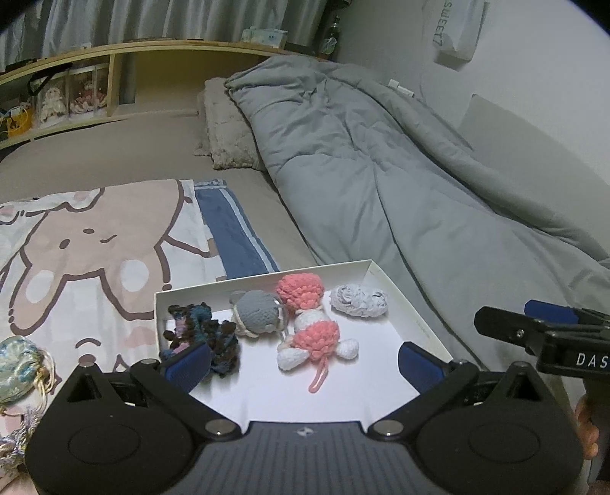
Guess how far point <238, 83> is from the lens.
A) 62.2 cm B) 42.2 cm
A)
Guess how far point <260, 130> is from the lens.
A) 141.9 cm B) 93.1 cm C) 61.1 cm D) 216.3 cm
C)
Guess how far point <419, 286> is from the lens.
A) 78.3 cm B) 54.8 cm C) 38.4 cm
C)
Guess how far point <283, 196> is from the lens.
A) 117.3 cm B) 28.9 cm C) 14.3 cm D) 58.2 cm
D)
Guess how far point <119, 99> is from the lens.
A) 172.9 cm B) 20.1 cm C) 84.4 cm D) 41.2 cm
C)
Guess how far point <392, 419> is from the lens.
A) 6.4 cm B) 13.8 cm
A)
